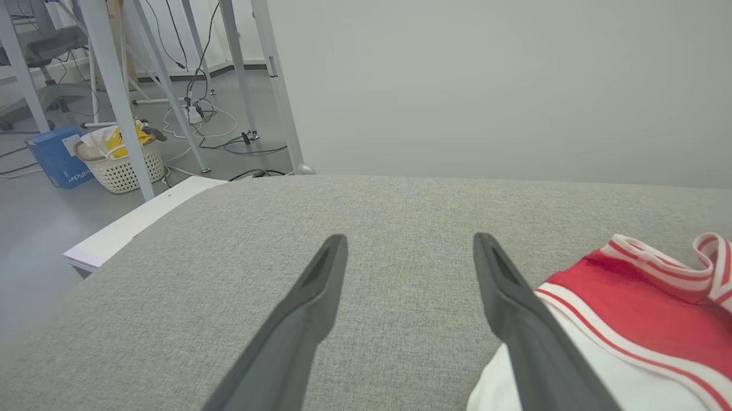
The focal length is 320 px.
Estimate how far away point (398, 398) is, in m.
0.17
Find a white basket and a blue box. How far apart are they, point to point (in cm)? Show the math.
White basket: pixel (110, 169), depth ~ 109.3 cm
Blue box: pixel (64, 167), depth ~ 115.2 cm
Offset across the image ~ 25.1 cm
Depth offset = 115.2 - 109.3 = 5.9 cm
Straight-line distance = sqrt(offset across the image**2 + depth offset**2) = sqrt(25.1**2 + 5.9**2) = 25.8 cm
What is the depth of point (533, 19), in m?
0.45
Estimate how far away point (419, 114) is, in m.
0.56
